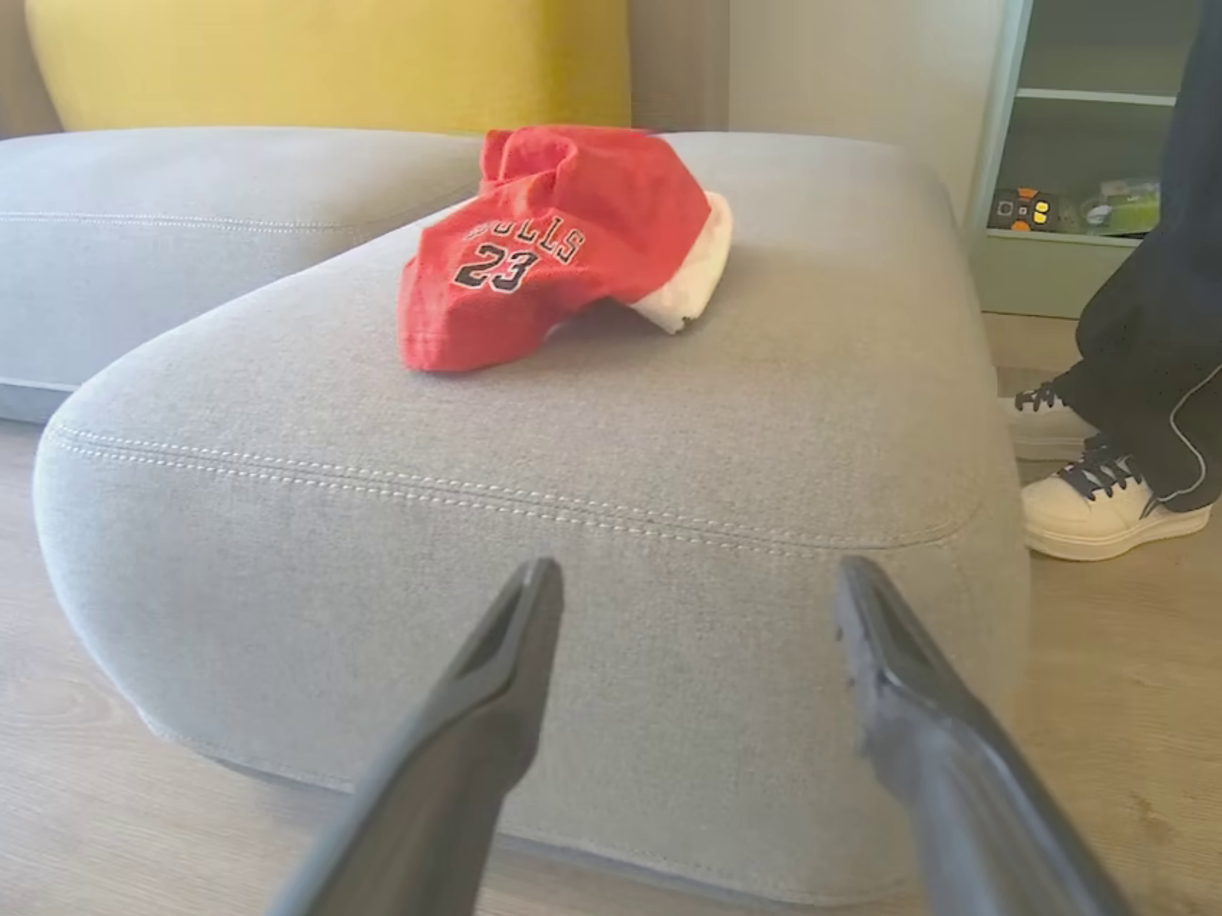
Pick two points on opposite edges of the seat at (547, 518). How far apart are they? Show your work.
Physical span ≈ 53.0 cm
Edges: (35, 518), (1019, 518)
Span in pixels = 1019 - 35 = 984 px
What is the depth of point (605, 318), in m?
0.400
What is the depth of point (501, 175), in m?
0.401
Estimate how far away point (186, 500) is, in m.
0.349
